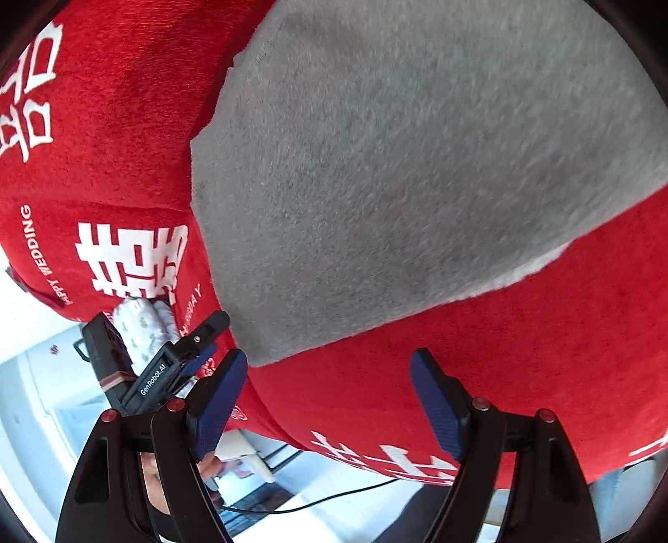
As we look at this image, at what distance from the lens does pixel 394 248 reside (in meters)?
0.112

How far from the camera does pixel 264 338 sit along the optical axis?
21.9 cm

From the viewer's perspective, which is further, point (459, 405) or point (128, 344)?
point (128, 344)

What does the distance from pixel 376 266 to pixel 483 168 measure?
0.067m

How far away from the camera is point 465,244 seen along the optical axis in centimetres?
8.7

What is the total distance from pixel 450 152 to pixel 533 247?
46 millimetres

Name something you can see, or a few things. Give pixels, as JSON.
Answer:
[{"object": "black cable", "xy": [317, 502]}, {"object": "red cloth", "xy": [521, 355]}, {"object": "garment", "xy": [417, 158]}]

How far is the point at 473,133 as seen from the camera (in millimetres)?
70

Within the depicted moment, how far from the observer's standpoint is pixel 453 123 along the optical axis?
0.073 meters

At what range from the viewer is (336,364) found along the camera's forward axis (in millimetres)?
192

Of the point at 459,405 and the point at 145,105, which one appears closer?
the point at 459,405

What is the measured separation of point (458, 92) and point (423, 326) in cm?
11.2

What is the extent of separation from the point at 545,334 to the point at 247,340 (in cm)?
23.6

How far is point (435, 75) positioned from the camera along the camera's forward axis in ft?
0.223

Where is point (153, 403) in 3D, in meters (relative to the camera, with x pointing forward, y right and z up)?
(0.159, -0.144, -0.098)

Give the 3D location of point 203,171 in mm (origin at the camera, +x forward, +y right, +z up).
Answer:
(239, -135, 124)

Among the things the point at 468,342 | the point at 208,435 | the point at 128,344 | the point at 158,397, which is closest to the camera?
the point at 208,435

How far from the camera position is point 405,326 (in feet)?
0.447
